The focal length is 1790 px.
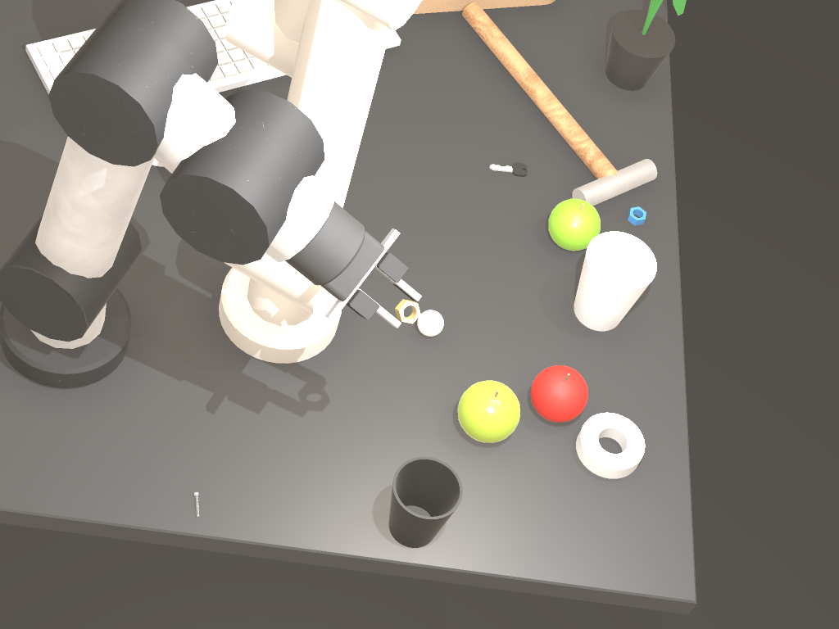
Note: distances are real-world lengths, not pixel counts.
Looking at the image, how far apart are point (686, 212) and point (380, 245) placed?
6.341ft

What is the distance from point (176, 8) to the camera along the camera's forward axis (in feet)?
4.989

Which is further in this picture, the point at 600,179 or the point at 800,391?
the point at 800,391

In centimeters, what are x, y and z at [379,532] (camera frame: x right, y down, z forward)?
(-4.0, 22.2, 182.2)

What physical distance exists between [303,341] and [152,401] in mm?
170

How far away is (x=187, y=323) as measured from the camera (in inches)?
75.72

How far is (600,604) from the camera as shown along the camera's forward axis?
9.544 ft

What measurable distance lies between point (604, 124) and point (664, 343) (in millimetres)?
326

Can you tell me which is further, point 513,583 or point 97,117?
point 513,583

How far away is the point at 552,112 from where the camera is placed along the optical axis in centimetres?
217.7

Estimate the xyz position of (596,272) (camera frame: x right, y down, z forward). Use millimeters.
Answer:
(200, -48, 2027)

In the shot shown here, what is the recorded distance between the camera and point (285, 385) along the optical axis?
1902mm

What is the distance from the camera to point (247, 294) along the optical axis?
1.910 meters

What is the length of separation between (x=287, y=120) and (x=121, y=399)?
46.1 cm

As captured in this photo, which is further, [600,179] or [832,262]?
[832,262]

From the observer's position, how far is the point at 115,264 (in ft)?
5.794

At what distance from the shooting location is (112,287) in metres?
1.773
